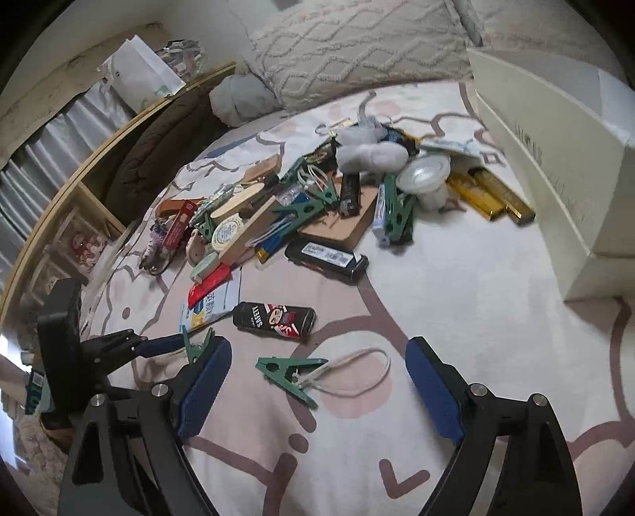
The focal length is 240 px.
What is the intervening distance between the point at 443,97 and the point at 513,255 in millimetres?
312

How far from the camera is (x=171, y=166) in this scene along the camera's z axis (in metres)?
0.661

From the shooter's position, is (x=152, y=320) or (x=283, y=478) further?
(x=152, y=320)

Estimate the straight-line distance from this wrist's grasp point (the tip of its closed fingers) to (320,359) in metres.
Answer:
0.031

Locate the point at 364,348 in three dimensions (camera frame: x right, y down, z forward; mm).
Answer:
(28, 47, 149)

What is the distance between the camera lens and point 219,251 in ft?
0.895

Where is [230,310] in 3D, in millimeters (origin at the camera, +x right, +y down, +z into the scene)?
(-87, 36, 224)

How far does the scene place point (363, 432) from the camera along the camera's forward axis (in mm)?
115

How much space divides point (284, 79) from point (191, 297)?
0.704 m

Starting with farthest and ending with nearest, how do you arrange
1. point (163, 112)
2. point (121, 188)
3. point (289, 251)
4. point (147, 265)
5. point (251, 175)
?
point (163, 112)
point (121, 188)
point (251, 175)
point (147, 265)
point (289, 251)

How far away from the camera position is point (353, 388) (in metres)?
0.136

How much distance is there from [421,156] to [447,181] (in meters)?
0.035

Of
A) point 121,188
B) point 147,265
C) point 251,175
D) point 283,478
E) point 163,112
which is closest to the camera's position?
point 283,478

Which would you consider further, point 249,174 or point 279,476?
point 249,174

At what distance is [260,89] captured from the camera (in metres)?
0.683

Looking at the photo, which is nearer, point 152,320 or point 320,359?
point 320,359

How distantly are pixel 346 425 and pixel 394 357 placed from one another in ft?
0.165

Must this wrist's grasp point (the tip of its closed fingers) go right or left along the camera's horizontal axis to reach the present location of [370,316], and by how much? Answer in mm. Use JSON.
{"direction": "right", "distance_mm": 33}

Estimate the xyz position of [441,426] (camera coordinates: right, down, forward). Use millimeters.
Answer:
(43, 54, 67)

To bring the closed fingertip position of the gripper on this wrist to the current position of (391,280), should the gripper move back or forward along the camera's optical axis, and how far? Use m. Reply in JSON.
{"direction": "forward", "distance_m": 0.042}

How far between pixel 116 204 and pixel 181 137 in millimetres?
326

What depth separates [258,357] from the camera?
6.45 inches

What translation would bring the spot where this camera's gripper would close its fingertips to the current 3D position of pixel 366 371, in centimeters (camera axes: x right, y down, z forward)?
(2.7, 2.3, 1.0)

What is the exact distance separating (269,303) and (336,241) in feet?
0.259

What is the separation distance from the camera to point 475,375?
0.108 metres

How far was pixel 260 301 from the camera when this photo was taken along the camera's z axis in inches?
8.51

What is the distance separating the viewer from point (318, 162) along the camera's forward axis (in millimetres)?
285
